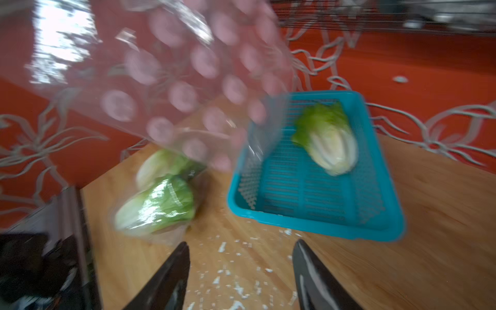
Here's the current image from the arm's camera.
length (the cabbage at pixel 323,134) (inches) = 7.0
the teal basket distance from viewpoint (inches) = 16.3
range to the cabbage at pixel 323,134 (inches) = 15.6
